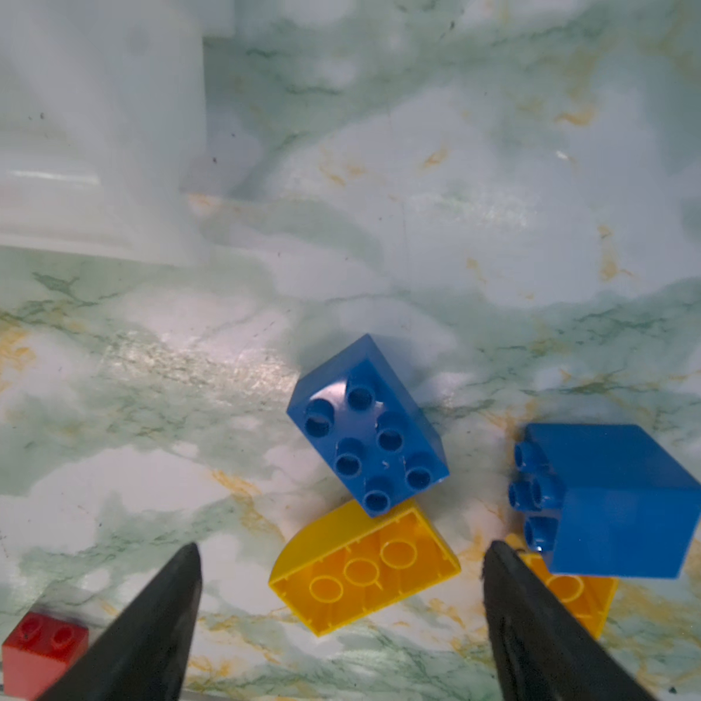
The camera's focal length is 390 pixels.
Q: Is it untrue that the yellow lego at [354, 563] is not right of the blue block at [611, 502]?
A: No.
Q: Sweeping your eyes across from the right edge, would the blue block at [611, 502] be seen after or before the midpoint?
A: Before.
